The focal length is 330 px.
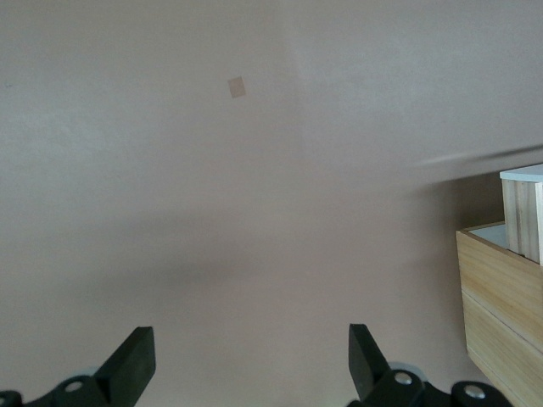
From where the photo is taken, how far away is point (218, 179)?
55.6 centimetres

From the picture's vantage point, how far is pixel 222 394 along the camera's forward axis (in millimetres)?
635

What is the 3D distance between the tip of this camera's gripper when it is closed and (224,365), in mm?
526

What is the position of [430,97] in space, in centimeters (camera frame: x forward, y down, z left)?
(53.2, -17.9, -25.5)

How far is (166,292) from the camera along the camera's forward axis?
595 millimetres

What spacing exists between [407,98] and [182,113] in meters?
0.367

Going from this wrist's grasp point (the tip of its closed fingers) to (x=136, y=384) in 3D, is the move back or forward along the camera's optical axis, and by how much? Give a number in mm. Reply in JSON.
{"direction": "back", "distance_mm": 34}

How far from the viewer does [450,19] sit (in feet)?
1.670

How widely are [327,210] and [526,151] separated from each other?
0.349 meters

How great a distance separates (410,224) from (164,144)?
0.442 metres

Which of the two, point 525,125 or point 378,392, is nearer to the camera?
point 378,392

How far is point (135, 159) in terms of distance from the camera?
549 millimetres

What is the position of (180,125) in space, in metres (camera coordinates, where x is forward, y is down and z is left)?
(0.539, -0.135, 0.154)

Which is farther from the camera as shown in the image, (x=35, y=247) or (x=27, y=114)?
(x=35, y=247)

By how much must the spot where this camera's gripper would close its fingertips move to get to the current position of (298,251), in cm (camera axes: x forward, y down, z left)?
(41.6, 1.6, -5.3)

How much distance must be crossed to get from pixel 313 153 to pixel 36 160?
46.7cm

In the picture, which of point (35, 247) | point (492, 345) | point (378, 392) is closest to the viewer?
point (378, 392)

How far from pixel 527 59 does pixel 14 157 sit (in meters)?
0.854

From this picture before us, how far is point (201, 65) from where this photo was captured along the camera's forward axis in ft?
1.709

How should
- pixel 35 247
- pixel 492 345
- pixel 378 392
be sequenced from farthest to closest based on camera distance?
pixel 35 247
pixel 492 345
pixel 378 392

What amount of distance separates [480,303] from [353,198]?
0.269 meters

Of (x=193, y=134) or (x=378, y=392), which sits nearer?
(x=378, y=392)

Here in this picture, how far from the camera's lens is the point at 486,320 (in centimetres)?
53.0

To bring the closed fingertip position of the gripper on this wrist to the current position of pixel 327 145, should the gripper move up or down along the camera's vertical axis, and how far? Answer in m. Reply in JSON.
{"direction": "up", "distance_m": 0.165}

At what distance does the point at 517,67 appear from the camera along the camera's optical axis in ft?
1.715

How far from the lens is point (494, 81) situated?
1.730 feet

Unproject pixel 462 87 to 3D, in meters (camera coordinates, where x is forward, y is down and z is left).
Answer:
(0.529, -0.194, -0.306)
